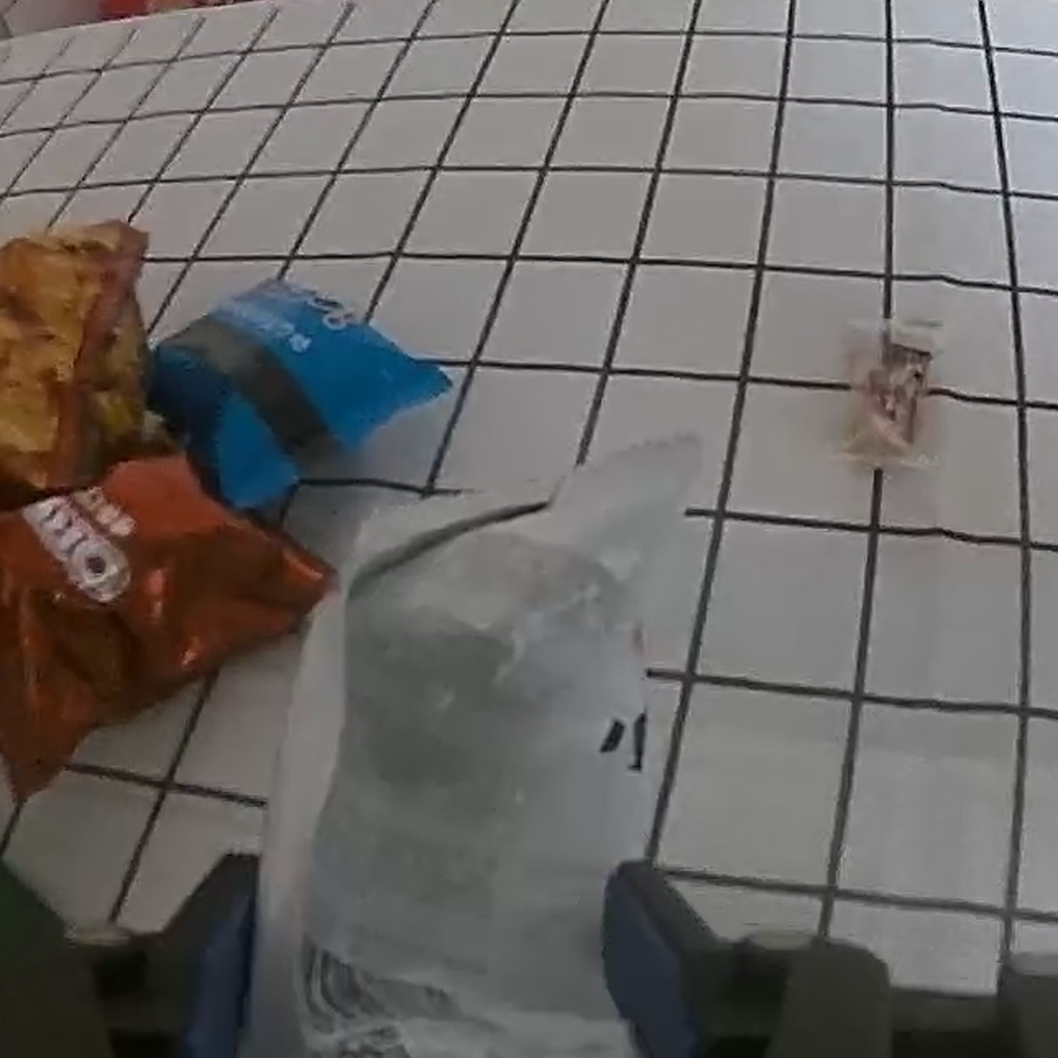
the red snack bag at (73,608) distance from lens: 25.6cm.
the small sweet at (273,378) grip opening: 5.7cm.
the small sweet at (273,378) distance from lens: 30.4cm.
